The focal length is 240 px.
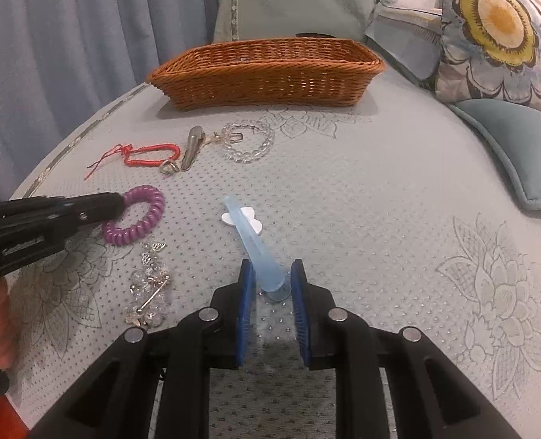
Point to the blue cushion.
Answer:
[528,151]

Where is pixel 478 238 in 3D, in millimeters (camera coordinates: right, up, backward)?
(161, -17, -139)

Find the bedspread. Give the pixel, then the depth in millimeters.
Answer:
[373,198], 164 millimeters

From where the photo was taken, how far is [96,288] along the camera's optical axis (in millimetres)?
130

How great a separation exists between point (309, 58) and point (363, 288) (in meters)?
0.38

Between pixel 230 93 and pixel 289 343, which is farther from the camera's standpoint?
pixel 230 93

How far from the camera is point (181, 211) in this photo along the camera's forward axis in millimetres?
166

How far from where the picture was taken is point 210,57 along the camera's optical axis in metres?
0.36

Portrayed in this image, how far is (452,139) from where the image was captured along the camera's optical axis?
0.24 m

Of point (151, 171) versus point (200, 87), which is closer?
point (151, 171)

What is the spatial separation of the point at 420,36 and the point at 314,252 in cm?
62.8

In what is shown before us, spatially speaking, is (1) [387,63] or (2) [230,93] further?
(1) [387,63]

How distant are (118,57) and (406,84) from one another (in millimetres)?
806

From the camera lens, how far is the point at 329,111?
25.8cm

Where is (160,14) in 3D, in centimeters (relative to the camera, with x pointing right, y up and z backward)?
(-42.3, 77.2, -60.5)

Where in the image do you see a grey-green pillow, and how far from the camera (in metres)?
[298,4], 0.804 metres

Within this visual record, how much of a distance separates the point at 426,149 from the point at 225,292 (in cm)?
24.2

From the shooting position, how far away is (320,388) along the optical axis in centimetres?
9.2

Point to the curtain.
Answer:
(76, 24)

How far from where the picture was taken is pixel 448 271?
4.88 inches

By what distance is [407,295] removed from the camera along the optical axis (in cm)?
11.7

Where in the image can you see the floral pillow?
(504, 28)

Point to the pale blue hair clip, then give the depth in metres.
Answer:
(254,242), 0.144 metres
